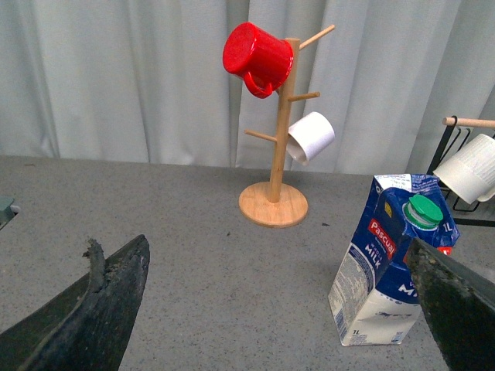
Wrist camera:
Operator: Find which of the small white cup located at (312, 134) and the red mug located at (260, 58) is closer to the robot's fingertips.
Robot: red mug
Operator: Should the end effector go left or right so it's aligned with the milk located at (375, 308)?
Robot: right
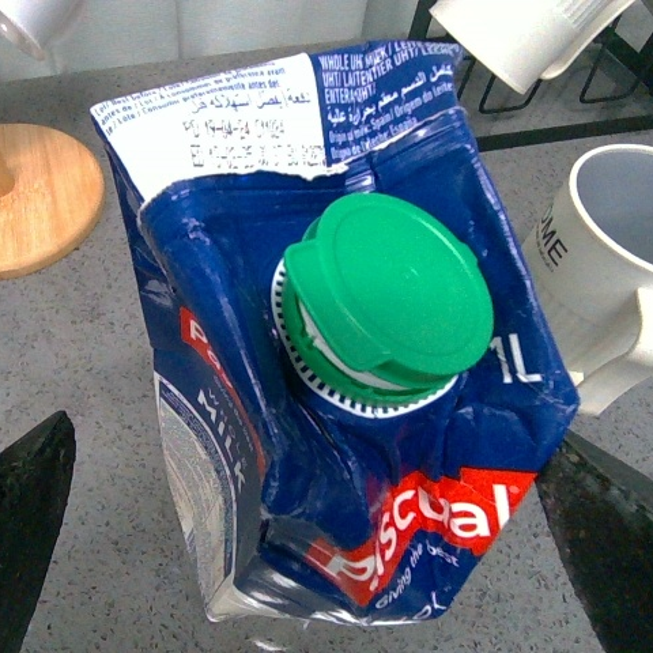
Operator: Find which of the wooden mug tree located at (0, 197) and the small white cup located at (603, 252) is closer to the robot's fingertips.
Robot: small white cup
